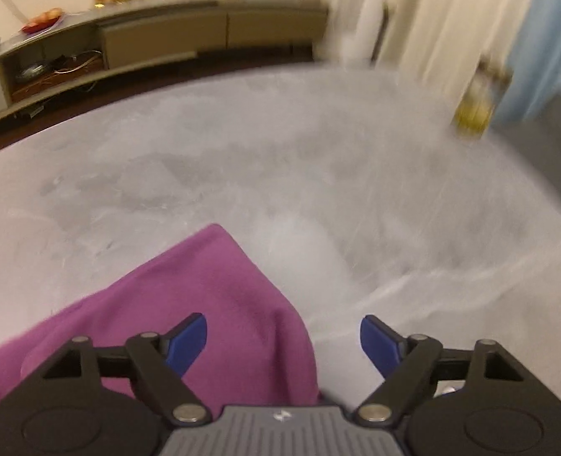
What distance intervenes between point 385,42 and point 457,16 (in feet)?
1.711

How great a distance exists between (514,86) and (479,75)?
1.226 meters

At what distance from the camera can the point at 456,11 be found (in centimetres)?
117.1

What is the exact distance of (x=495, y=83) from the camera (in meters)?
0.417

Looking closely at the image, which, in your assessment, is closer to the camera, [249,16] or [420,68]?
[249,16]

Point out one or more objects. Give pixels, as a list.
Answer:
- grey table [240, 165]
- purple garment [181, 299]

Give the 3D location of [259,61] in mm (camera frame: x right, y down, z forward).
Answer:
(-111, -880, 1476)

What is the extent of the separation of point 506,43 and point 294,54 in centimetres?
119.4

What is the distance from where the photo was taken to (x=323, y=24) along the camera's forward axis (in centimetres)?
142.2

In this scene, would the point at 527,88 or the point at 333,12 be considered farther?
the point at 333,12

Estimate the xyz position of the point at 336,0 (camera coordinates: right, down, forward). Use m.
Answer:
(0.307, -1.283, 1.378)

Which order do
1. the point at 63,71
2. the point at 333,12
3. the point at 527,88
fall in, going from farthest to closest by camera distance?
the point at 333,12
the point at 527,88
the point at 63,71

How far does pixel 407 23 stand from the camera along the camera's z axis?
1447mm

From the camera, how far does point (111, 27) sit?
0.916 m

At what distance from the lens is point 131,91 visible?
1207 millimetres

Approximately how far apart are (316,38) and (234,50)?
454 mm

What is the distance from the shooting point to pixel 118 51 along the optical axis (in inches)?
39.98

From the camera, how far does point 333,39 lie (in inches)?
60.63
